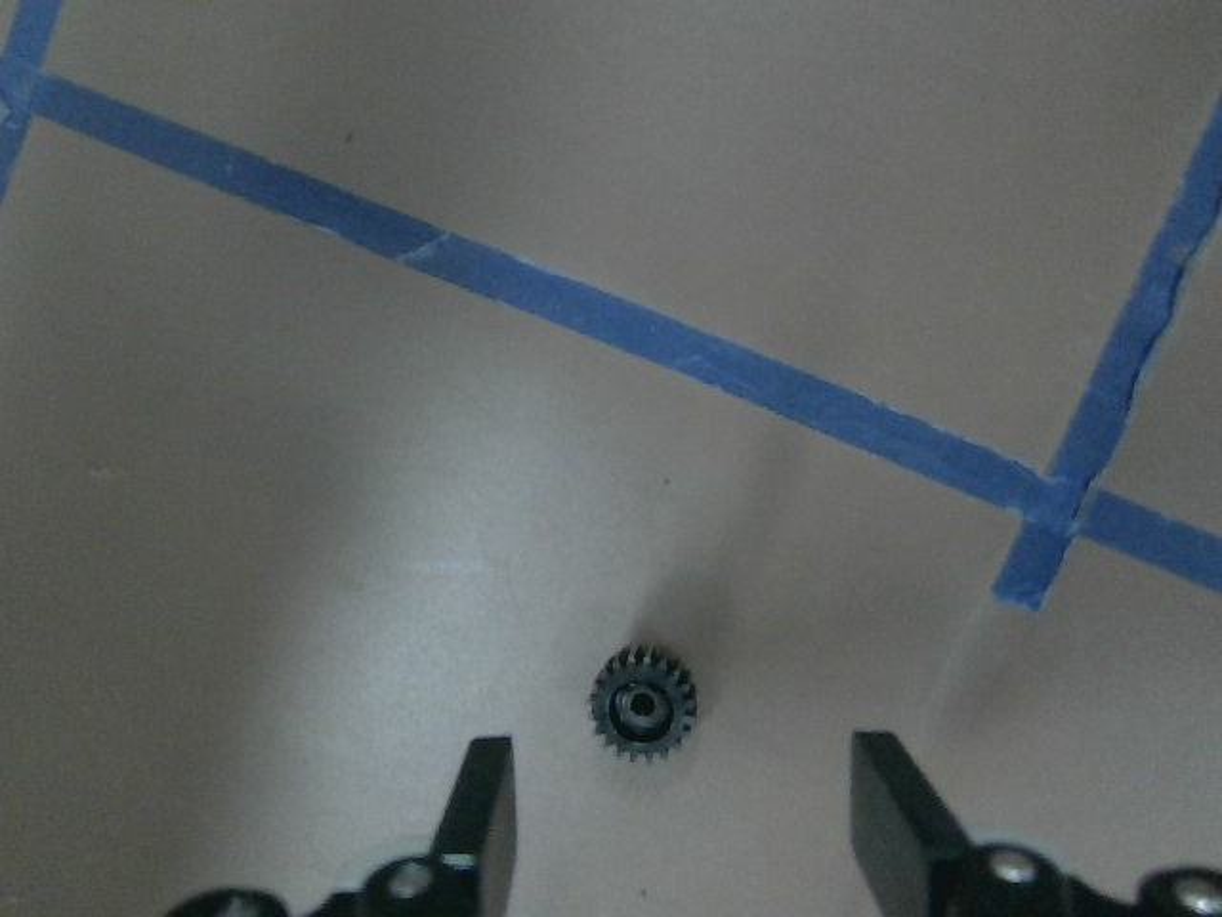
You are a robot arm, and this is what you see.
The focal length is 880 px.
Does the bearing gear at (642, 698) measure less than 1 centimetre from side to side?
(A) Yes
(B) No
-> B
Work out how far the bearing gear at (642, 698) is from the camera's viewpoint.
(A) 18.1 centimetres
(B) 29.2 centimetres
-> A
